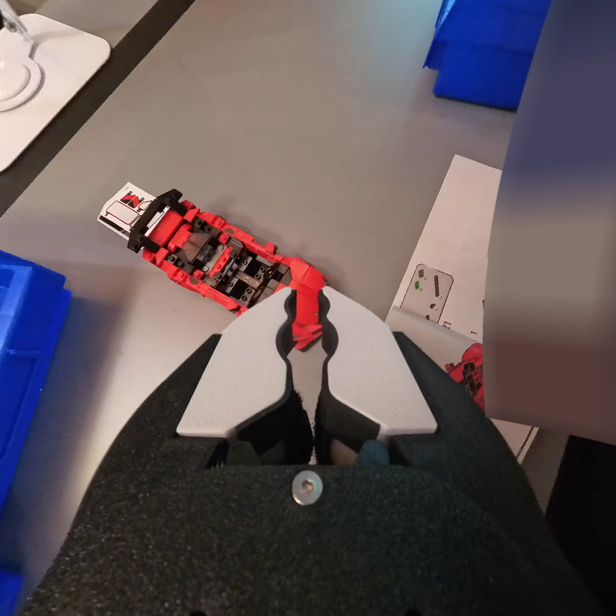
Q: What's the distance from my viewpoint to the spot at (188,394)? (in millimetres)
A: 73 millimeters
Q: What's the distance from my viewpoint to the spot at (304,395)? (in millimetres)
A: 217 millimeters
Q: What's the distance from my viewpoint to the spot at (460,44)? (in millimetres)
A: 232 millimeters
Q: What's the distance from my viewpoint to the spot at (169,330)? (in millimetres)
A: 236 millimeters
